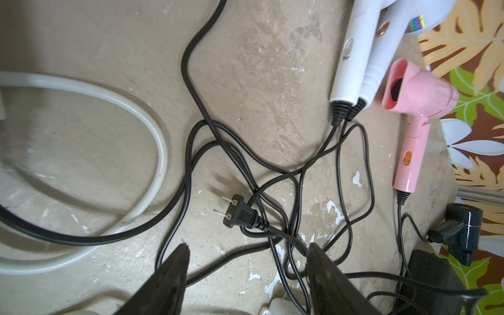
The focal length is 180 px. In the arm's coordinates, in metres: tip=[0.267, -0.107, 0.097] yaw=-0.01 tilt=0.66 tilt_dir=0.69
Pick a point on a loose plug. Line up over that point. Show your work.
Loose plug: at (239, 215)
Spot straight below the gripper: (204, 206)
Error right in the picture ≈ 0.024 m
Error up in the picture ≈ -0.005 m
Picture right, in the arm's axes = (cos(yaw), sin(yaw)) = (cos(-0.01), sin(-0.01)) = (1.000, -0.010)
Picture up, in the arm's axes = (-sin(yaw), cos(yaw)) = (0.010, 1.000)
Move = error right * picture right + error up * picture up = 0.024 * (1.000, -0.010) + (-0.005) * (0.010, 1.000) = (0.024, -0.005) m
Target = tip + move = (0.267, -0.107) + (0.024, -0.005) = (0.291, -0.112) m
Distance to move = sqrt(0.024^2 + (-0.005)^2) = 0.025 m
Already lined up (within 0.02 m)? 0.025 >= 0.02, so no
